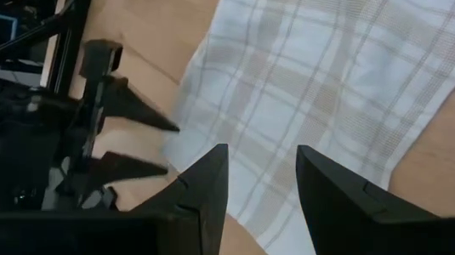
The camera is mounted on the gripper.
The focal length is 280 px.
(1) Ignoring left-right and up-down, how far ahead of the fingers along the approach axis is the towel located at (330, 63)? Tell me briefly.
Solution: Estimated 12.4 centimetres.
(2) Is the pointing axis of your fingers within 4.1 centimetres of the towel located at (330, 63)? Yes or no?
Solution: no
